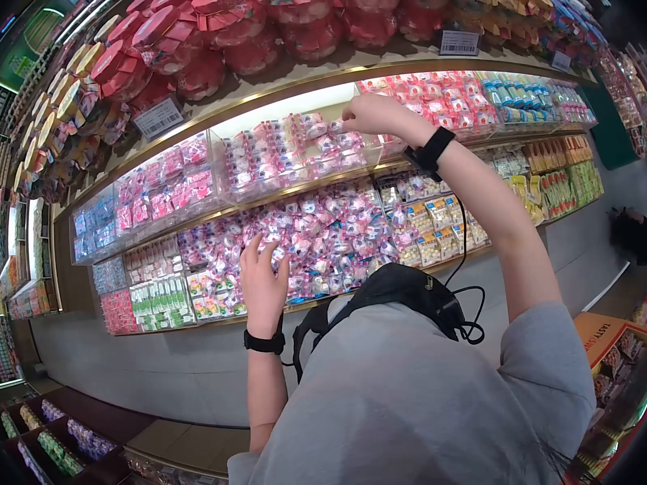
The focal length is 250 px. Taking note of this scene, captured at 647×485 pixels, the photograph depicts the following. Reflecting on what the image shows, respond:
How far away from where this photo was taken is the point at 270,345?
1.076 ft

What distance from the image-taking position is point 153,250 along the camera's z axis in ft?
2.417

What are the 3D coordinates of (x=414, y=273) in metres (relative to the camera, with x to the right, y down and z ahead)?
(0.163, 0.057, 0.423)

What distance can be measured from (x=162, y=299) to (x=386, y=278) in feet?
2.382

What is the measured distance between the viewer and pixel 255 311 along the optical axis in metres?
0.337

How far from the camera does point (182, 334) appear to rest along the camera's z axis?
1.373 m

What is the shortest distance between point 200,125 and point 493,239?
1.540ft

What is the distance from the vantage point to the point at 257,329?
12.98 inches

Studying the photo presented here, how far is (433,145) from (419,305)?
9.91 inches

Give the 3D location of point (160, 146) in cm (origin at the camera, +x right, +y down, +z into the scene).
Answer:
(-29.6, -17.3, 35.7)

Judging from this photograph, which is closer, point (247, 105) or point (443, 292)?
point (247, 105)

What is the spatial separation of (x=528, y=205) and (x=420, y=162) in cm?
65.0

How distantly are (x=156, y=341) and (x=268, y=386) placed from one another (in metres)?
1.666

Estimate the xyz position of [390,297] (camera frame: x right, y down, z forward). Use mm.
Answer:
(108, 89, 387)

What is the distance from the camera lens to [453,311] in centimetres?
38.4

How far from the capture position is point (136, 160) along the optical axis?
0.357 metres

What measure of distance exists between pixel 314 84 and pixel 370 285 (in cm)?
36.4

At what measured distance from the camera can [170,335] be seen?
138.7 centimetres

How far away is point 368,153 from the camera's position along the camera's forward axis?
0.524 m
